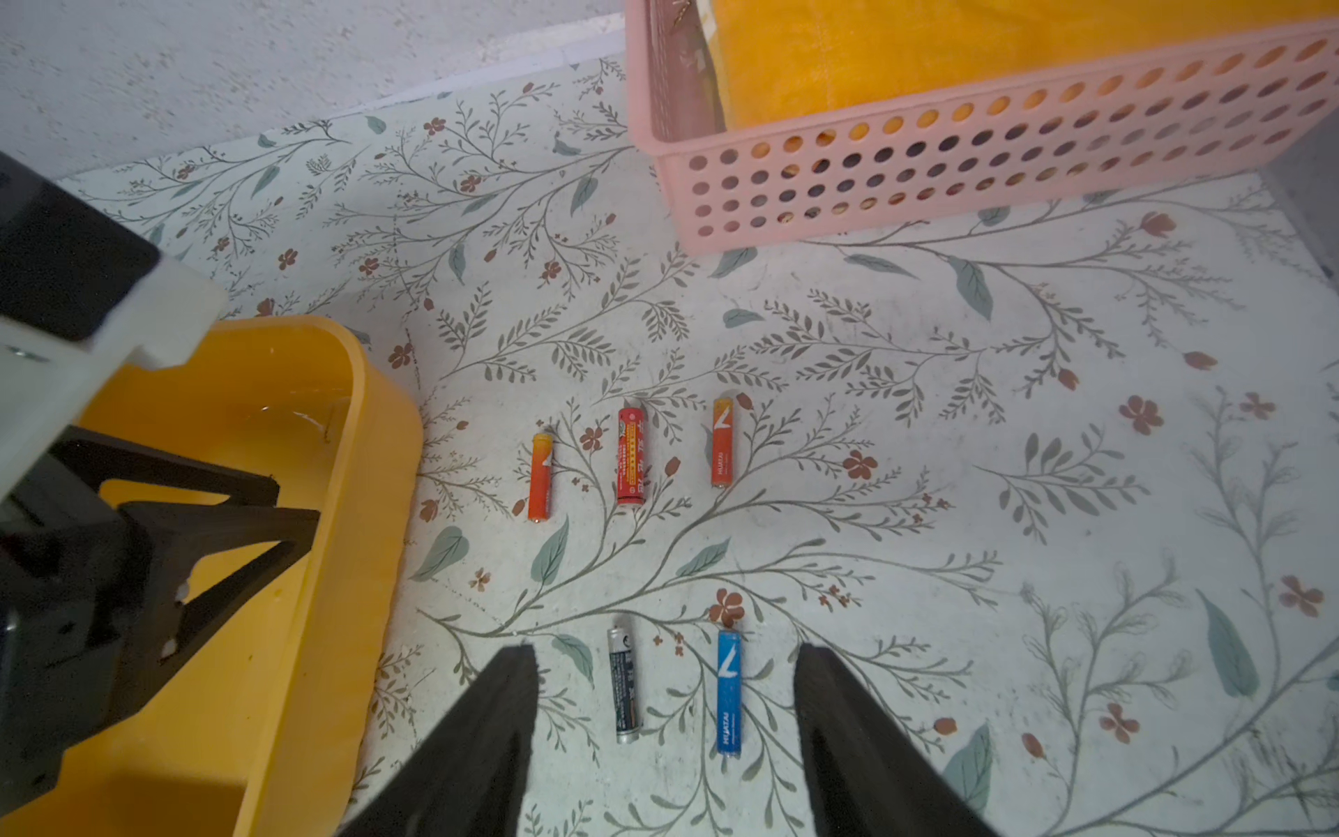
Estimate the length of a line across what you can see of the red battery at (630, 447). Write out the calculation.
Actual size ≈ 4.6 cm
Edges: (630, 408), (630, 503)
Size in pixels = 503 - 408 = 95 px
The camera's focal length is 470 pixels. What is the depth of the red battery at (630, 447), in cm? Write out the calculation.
Depth = focal length × actual size / size in pixels = 470 × 4.6 / 95 = 22.8 cm
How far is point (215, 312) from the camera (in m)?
0.152
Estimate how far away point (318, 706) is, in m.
0.195
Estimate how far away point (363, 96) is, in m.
0.426
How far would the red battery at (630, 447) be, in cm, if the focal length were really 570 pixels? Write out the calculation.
Depth = focal length × actual size / size in pixels = 570 × 4.6 / 95 = 27.6 cm
